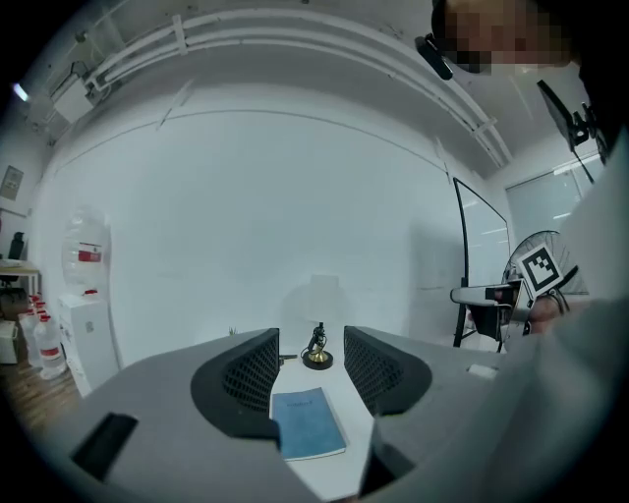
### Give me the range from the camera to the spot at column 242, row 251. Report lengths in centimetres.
Around 65.6 cm

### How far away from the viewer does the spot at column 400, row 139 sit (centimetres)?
Around 96.5 cm

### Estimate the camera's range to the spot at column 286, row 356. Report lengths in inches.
Around 22.6 in

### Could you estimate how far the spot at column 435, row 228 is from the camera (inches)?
Around 36.2 in

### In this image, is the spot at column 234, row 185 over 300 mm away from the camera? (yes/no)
Yes

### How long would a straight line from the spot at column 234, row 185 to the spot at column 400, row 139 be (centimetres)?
Around 131.5 cm

